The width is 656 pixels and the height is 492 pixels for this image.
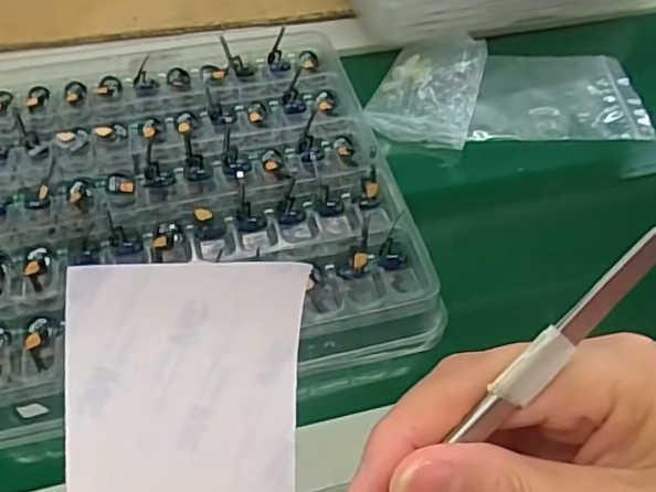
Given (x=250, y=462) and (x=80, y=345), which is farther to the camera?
(x=250, y=462)

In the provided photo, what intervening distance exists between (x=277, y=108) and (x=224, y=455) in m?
0.318

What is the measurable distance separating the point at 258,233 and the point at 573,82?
11.96 inches

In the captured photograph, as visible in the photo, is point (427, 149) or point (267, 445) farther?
point (427, 149)

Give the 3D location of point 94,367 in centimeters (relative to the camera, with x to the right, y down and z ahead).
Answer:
(-5.7, 3.0, 16.2)

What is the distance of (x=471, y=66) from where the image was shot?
0.505m

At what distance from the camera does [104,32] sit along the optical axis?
0.537 m

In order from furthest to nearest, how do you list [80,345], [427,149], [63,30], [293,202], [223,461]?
[63,30], [427,149], [293,202], [223,461], [80,345]

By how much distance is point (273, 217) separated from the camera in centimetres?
39.9

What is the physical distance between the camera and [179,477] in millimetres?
175

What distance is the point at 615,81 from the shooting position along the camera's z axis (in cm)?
52.6

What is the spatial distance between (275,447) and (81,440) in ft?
0.173

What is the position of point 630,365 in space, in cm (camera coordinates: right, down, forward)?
(7.5, 3.0, 16.5)

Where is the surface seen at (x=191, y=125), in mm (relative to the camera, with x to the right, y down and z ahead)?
(-91, -81, 446)

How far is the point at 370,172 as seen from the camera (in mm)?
412

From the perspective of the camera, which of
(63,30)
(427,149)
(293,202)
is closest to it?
(293,202)

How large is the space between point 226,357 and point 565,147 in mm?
361

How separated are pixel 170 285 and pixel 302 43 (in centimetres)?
36.4

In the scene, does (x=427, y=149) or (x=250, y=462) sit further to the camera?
(x=427, y=149)

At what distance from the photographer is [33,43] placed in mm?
525

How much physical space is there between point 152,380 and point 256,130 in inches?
11.62

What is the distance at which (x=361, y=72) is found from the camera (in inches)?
20.63

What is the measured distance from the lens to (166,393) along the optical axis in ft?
0.564
